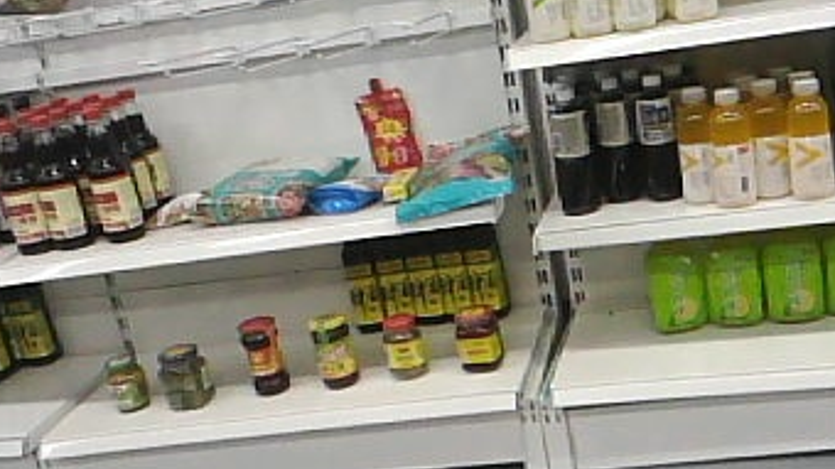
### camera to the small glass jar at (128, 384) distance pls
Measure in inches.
88 in

